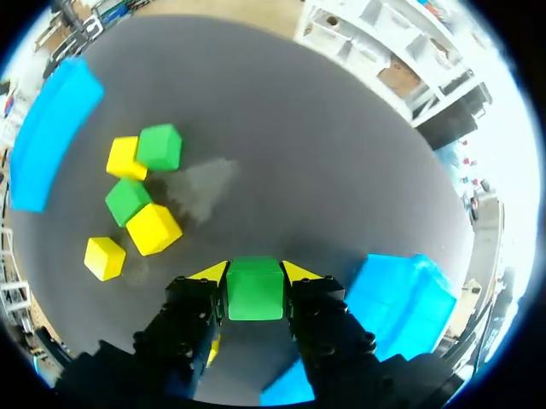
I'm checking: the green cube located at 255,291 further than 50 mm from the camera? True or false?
True.
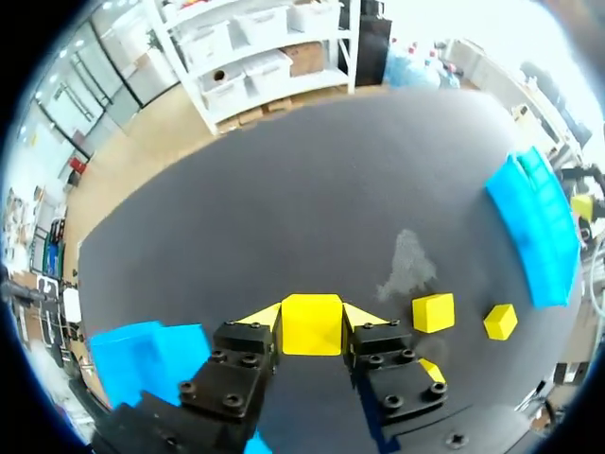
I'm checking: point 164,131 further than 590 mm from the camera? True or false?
True.
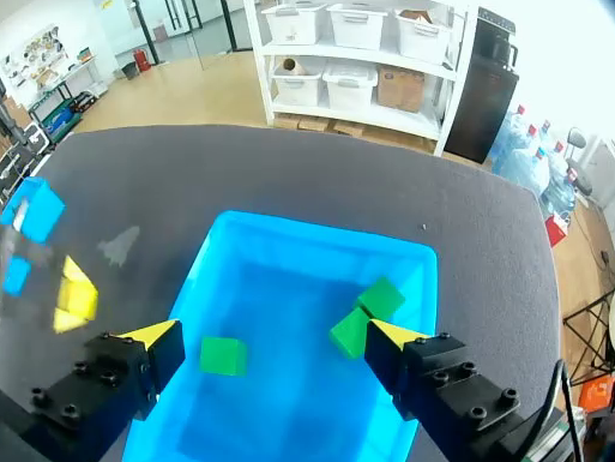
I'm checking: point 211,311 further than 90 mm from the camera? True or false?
True.
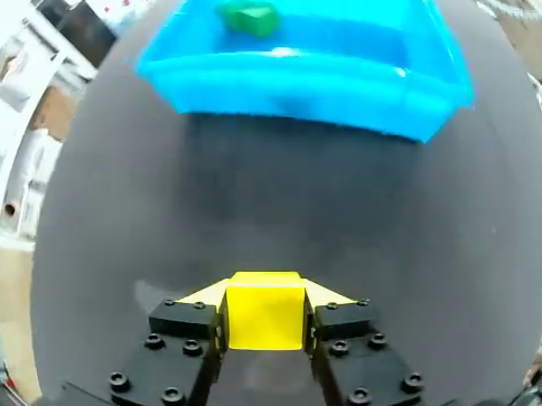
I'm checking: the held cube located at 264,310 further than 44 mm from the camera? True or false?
True.
